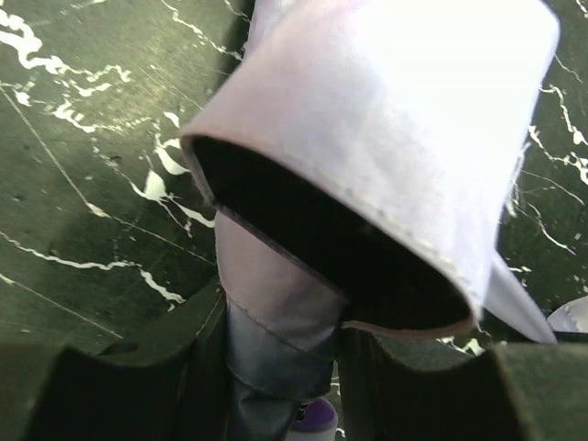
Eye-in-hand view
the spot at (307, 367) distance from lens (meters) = 0.11
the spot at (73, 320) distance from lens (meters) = 0.13
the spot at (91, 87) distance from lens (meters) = 0.12
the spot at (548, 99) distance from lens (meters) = 0.21
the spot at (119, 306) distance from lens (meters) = 0.14
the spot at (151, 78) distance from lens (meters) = 0.13
